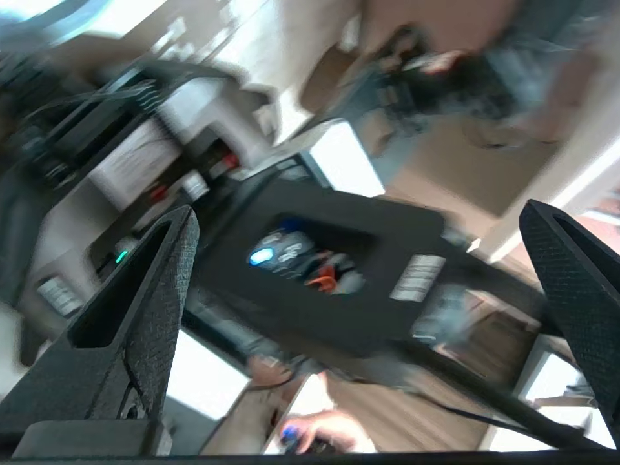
Pixel (70, 306) or pixel (486, 163): which one is nearer the camera?
Answer: pixel (70, 306)
Please report the distance between the lens and pixel (392, 155). Use cm.
Answer: 60.3 centimetres
Is pixel (533, 166) nearer to the point the photo was taken from than pixel (546, 32)?
Answer: no
What's the depth to pixel (466, 179), in cm?
Answer: 130.6 centimetres
I want to know how far pixel (363, 119) is from the camera. Use cm.
Answer: 54.2 centimetres
